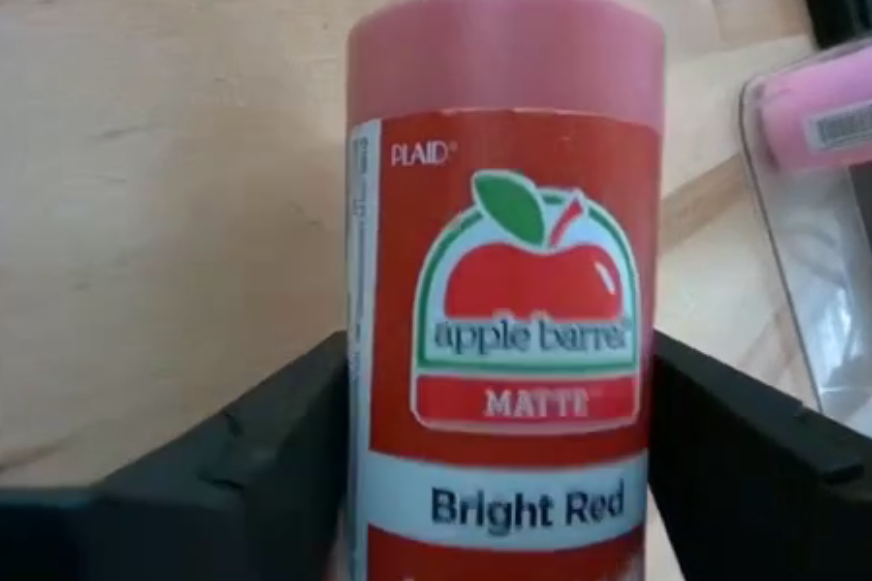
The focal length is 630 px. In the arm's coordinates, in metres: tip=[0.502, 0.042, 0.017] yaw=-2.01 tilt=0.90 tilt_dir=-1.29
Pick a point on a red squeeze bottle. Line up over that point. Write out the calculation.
Red squeeze bottle: pixel (510, 277)
Where the gripper would land: (375, 356)
Offset right in the picture ≈ -0.027 m (as if seen from straight overhead; perspective puts the point's pixel right of the landing spot)
Offset up in the picture ≈ 0.008 m
Picture right, in the arm's axes = (cos(yaw), sin(yaw)) = (cos(-2.01), sin(-2.01)) = (-0.425, -0.905)
Picture up, in the arm's axes = (-sin(yaw), cos(yaw)) = (0.905, -0.425)
Move = offset right × picture right + offset up × picture up = -0.027 × (-0.425, -0.905) + 0.008 × (0.905, -0.425) = (0.019, 0.021) m
New position = tip + move = (0.502, 0.042) + (0.019, 0.021) = (0.521, 0.063) m
Length of the move = √(0.019² + 0.021²) = 0.028 m
Lined up before moving (within 0.02 m)? 0.028 ≥ 0.02, so no
